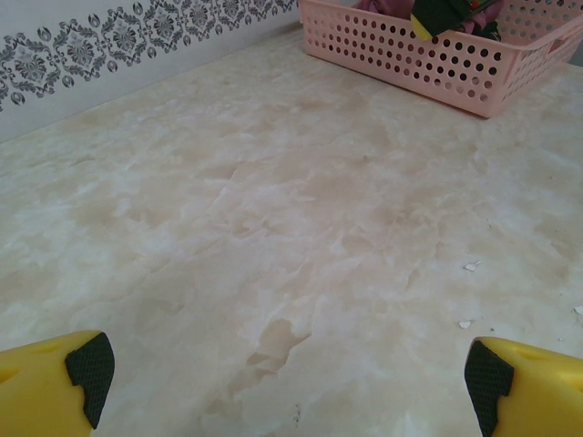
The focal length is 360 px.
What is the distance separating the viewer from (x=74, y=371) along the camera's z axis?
8.0 centimetres

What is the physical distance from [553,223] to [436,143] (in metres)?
0.14

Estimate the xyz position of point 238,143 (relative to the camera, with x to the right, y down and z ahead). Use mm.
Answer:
(-54, -89, 406)

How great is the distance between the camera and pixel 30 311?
10.39 inches

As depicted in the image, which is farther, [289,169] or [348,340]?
[289,169]

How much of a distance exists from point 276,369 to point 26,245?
248 millimetres

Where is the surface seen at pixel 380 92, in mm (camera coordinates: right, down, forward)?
(126, -172, 476)

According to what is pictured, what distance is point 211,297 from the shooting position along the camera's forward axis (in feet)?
0.87

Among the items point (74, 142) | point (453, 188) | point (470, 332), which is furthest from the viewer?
point (74, 142)

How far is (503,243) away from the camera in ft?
0.94

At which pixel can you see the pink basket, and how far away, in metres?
[427, 55], 0.424 metres

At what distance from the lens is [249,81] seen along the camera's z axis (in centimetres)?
51.6

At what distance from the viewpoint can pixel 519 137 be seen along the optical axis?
389mm

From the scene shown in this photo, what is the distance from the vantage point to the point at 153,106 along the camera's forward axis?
0.48m

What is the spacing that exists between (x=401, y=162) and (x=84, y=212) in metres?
0.32

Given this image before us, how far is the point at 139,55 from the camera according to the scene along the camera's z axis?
1.622 ft

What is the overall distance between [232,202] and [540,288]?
257 millimetres

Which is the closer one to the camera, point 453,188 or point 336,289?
point 336,289
